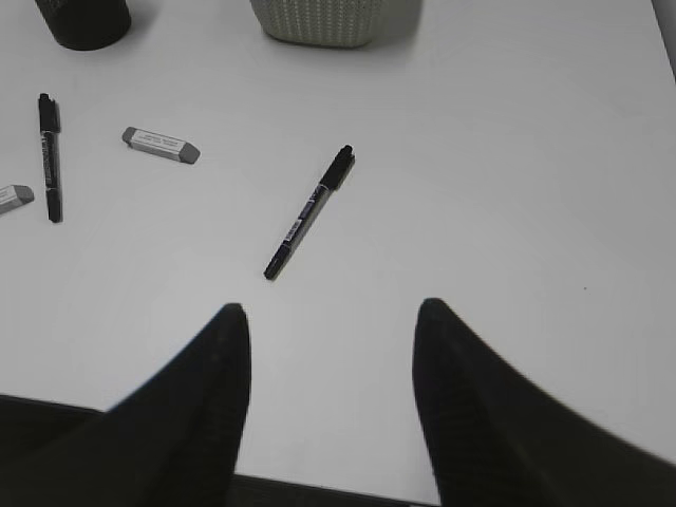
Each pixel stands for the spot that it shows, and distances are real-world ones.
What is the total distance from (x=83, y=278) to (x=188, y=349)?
13.11 inches

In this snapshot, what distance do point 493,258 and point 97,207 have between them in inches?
12.43

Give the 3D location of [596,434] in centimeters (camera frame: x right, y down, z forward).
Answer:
(3.4, 2.7, 7.0)

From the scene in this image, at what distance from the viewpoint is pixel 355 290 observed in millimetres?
384

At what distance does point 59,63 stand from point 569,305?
1.649ft

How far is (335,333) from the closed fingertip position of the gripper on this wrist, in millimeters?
249

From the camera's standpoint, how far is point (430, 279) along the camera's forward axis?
0.390 meters

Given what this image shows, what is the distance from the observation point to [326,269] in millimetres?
393

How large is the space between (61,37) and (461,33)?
39.5 centimetres

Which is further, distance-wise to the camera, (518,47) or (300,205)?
(518,47)

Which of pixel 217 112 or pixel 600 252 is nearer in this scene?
pixel 600 252

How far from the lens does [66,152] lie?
44.8 centimetres

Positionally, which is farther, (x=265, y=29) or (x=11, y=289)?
(x=265, y=29)

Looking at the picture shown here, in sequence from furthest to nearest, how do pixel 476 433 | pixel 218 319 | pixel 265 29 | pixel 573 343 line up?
1. pixel 265 29
2. pixel 573 343
3. pixel 218 319
4. pixel 476 433

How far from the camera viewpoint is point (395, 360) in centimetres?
35.7

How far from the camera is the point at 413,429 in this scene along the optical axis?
0.334m

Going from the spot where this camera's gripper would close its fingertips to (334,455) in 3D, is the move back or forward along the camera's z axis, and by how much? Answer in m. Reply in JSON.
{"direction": "forward", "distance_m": 0.204}

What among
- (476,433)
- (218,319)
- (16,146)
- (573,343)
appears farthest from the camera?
(16,146)

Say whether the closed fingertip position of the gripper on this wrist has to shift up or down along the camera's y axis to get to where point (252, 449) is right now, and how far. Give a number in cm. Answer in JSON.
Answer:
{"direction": "down", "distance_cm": 11.0}

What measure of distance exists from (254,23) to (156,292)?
1.011ft

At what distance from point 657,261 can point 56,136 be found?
505 mm

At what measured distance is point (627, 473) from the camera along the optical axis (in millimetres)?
60

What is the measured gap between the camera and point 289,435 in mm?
331

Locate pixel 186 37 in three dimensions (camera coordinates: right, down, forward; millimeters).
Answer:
(-155, -199, 527)

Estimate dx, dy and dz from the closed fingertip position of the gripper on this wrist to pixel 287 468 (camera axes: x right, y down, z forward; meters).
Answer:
(-0.031, 0.119, 0.200)

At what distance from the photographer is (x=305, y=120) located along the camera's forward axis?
1.547 ft

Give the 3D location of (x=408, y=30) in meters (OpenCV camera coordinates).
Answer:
(0.071, -0.211, 0.539)
